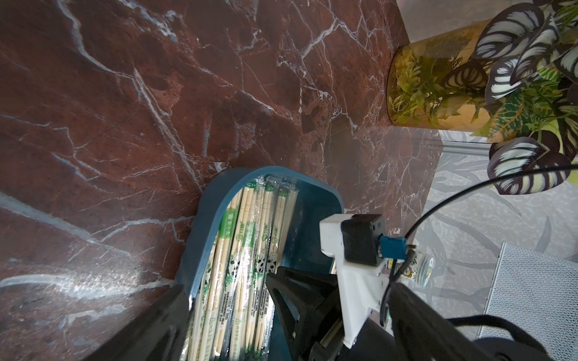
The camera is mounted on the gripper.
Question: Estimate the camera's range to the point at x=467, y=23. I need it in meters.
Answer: 0.369 meters

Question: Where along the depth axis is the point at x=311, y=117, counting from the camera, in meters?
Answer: 0.266 meters

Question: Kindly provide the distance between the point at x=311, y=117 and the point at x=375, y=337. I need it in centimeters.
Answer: 22.6 centimeters

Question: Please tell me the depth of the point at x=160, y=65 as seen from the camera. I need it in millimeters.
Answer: 153 millimeters

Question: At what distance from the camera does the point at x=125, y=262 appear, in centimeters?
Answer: 16.1 centimeters

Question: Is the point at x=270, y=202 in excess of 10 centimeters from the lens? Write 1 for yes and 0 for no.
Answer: 1

